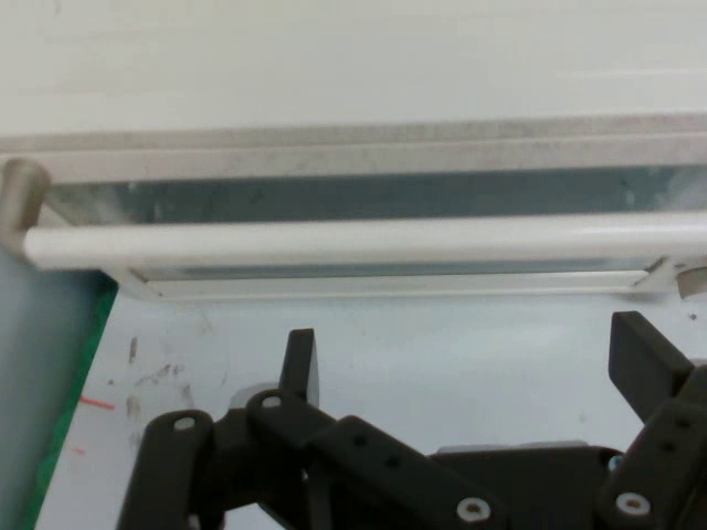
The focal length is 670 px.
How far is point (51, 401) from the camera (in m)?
0.63
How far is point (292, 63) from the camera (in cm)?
32.4
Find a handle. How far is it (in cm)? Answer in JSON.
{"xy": [354, 236], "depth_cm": 31.7}
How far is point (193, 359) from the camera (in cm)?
61.7
